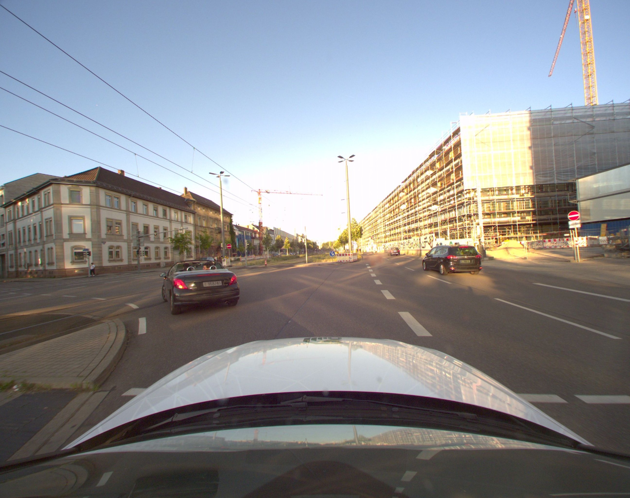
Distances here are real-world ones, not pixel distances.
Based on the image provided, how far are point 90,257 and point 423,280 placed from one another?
40847 mm

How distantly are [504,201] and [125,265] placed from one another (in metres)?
61.0

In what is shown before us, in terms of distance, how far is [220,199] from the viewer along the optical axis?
3099 centimetres

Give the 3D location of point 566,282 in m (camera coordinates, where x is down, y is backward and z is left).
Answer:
(1.34, -9.25, -9.68)

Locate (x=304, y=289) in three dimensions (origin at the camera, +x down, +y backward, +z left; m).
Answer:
(1.63, -9.17, 0.58)

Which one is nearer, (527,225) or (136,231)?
(136,231)

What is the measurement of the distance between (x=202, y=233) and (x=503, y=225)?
6289cm

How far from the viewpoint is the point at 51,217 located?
1208 inches

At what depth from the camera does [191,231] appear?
178 ft

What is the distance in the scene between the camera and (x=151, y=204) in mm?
42355

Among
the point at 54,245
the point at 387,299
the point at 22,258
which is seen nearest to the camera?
the point at 387,299

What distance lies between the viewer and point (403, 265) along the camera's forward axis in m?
19.8

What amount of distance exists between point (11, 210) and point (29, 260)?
35.3ft

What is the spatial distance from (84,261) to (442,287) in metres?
42.0

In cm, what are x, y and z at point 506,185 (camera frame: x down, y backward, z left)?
(-973, -3771, -3000)

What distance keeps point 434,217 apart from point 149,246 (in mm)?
54805

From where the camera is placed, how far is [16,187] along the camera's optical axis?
42308 millimetres

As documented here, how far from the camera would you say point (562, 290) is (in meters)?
7.58

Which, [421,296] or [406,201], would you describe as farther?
[406,201]

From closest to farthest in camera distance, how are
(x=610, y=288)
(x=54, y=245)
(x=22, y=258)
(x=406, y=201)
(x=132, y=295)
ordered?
(x=610, y=288), (x=132, y=295), (x=54, y=245), (x=22, y=258), (x=406, y=201)

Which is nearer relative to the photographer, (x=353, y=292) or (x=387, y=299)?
(x=387, y=299)

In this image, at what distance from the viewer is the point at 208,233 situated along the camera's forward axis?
6168cm

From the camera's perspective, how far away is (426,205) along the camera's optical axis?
52.5m
